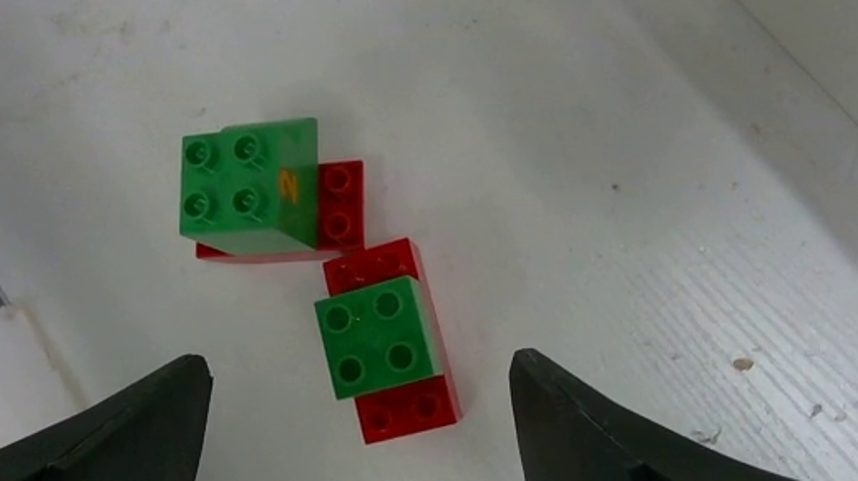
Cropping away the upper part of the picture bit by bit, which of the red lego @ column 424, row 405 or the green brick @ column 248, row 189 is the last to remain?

the red lego

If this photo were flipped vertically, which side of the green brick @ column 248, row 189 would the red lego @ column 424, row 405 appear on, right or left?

right

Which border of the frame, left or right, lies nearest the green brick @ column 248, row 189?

left

